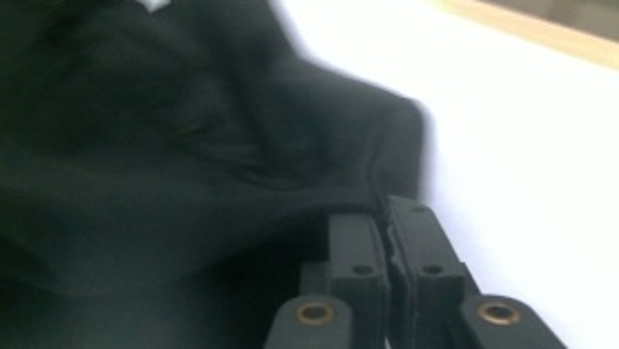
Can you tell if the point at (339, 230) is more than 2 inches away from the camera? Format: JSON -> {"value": true}
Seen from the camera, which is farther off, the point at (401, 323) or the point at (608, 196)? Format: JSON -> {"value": "point at (608, 196)"}
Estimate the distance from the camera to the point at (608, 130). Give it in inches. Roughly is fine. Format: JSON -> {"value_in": 10}
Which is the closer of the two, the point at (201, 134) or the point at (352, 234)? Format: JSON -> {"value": "point at (352, 234)"}
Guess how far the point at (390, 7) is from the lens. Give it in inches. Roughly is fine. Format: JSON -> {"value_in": 14}
